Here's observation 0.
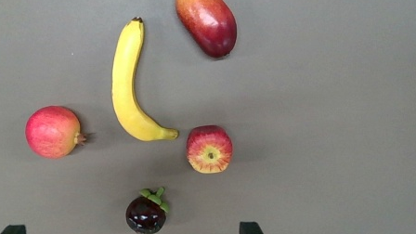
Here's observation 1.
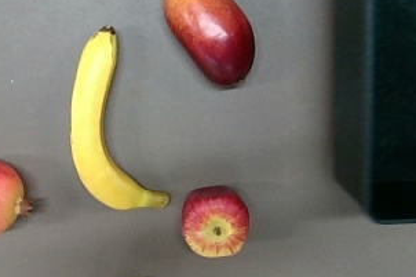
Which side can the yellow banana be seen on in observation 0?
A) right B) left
B
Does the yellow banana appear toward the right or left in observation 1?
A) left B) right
A
